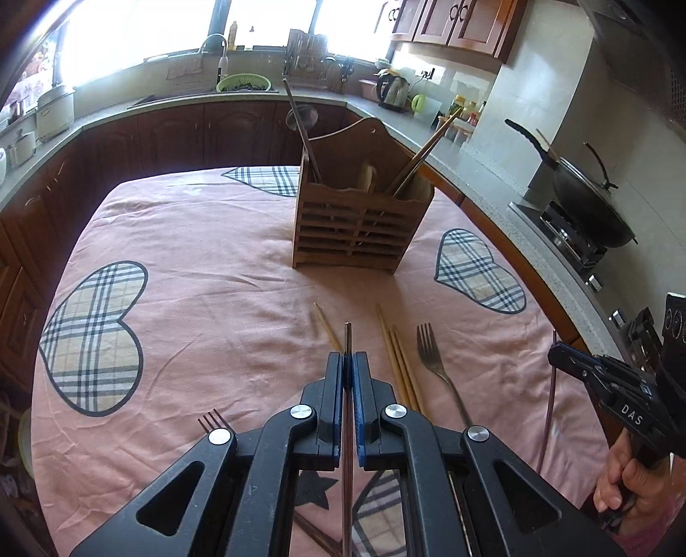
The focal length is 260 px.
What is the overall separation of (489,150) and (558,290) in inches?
32.87

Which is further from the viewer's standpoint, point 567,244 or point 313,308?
point 567,244

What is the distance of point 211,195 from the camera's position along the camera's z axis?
19.09 inches

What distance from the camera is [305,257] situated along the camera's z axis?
1.295 ft

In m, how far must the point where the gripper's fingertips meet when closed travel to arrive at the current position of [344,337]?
0.20

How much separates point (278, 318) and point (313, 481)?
0.657ft

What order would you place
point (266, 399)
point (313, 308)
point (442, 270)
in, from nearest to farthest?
point (266, 399) < point (313, 308) < point (442, 270)

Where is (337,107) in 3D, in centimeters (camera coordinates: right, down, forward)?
(-3.7, -92.6, 115.0)

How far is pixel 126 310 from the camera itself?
11.10 inches

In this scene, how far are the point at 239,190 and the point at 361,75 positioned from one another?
51.40 inches

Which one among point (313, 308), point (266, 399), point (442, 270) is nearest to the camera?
point (266, 399)

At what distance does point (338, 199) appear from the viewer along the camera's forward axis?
32.3cm

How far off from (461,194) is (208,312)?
0.74 metres

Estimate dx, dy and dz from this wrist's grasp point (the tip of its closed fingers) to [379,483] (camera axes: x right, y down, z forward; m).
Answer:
(0.033, 0.152, 0.087)

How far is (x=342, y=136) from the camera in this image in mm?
328

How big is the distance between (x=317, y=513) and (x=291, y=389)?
0.440 feet

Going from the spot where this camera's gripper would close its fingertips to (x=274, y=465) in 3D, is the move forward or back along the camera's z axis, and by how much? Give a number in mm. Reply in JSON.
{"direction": "back", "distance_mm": 73}

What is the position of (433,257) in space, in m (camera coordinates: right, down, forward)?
(0.168, -0.066, 0.500)

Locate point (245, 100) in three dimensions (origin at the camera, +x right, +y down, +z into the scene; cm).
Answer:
(-42.8, -82.0, 90.2)

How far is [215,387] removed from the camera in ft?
0.83

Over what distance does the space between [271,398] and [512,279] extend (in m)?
0.53

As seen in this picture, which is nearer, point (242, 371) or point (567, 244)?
point (242, 371)

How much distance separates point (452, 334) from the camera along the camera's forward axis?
1.223 ft

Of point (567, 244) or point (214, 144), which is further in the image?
point (214, 144)

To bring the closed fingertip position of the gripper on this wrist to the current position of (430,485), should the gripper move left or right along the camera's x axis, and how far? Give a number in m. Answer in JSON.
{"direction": "right", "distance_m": 0.021}

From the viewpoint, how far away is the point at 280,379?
0.919 ft

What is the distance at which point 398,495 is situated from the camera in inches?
8.29
